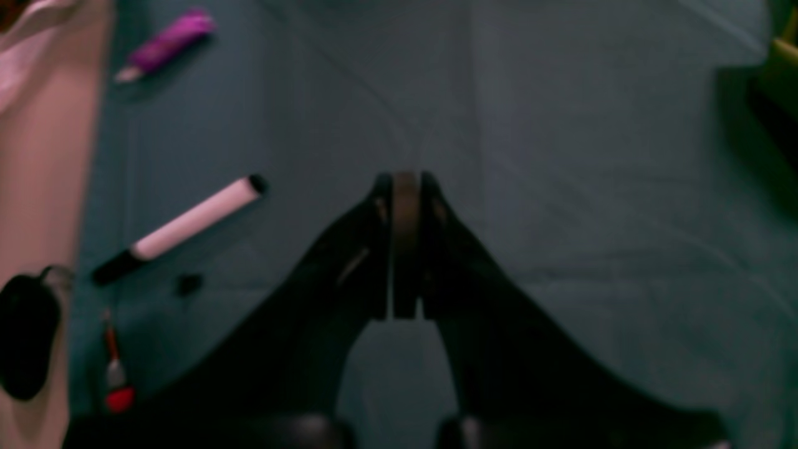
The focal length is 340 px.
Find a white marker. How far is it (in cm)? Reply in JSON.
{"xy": [245, 191], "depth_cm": 23.6}
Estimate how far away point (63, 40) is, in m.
0.294
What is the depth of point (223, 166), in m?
0.256
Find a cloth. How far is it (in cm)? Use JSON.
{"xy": [544, 98], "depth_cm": 21.9}
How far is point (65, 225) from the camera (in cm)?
27.6
